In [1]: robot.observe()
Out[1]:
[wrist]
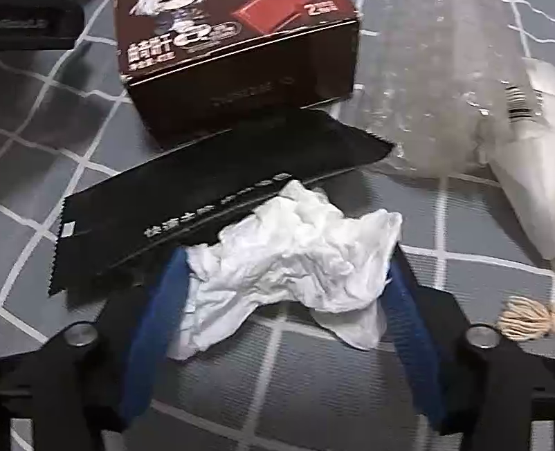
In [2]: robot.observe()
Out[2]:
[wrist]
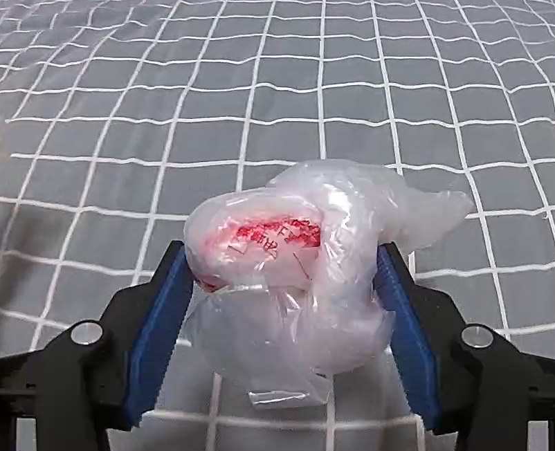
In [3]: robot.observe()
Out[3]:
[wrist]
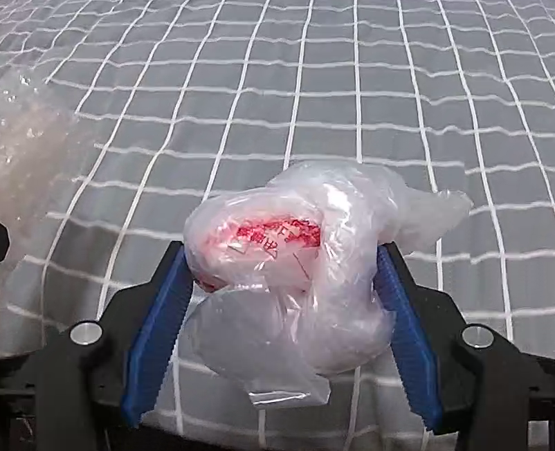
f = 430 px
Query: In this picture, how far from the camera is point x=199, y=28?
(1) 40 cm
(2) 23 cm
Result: 1
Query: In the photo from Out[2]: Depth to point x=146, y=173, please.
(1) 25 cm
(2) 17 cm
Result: 1
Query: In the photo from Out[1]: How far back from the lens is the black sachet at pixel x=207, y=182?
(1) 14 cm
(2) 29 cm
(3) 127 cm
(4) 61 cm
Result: 1
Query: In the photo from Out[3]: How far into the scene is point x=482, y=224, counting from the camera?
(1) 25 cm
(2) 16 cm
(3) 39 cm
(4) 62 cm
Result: 1
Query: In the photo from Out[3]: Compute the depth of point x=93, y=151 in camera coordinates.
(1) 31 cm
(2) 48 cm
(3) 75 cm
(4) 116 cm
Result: 1
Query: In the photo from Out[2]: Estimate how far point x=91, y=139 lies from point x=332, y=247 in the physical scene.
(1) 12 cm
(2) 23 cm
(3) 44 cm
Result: 2
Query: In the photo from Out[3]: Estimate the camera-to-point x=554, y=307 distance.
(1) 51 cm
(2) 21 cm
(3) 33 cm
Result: 2
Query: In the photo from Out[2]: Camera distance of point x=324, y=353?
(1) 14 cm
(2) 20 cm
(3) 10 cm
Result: 3
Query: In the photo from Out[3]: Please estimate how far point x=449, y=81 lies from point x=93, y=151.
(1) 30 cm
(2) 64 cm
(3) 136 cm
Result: 1
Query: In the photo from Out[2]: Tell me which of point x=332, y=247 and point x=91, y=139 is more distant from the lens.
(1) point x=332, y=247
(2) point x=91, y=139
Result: 2
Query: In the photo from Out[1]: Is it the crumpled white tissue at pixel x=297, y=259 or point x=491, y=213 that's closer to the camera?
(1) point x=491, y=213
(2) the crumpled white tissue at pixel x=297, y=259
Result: 2
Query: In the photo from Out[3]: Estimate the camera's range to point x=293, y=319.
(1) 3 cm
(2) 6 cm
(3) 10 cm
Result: 3
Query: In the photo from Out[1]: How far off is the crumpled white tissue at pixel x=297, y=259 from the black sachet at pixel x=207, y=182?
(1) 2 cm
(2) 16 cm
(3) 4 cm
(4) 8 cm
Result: 3
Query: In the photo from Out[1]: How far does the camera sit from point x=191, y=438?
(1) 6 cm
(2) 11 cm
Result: 2
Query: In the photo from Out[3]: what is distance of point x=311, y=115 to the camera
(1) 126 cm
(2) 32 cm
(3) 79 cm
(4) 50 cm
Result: 2
